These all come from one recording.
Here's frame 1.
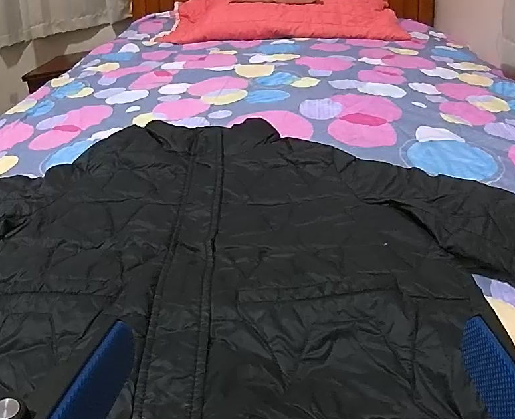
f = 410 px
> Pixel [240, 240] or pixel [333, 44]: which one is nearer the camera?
Pixel [240, 240]
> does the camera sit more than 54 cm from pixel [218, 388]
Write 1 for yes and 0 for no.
0
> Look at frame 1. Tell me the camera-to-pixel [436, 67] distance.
102.8 cm
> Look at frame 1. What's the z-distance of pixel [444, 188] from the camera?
44.9 cm
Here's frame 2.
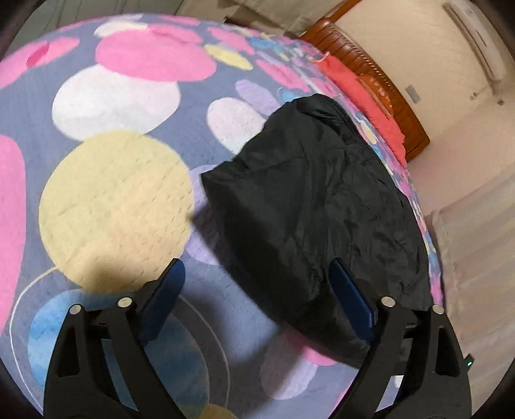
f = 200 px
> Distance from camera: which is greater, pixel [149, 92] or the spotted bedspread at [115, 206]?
Pixel [149, 92]
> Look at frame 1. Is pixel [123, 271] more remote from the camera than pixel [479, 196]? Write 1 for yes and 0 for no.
0
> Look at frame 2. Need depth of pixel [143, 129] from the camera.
12.6 cm
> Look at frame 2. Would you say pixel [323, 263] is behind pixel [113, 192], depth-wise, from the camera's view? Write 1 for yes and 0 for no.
1
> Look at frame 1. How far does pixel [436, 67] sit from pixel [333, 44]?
36.9 cm
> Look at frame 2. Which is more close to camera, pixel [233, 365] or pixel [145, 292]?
Pixel [145, 292]
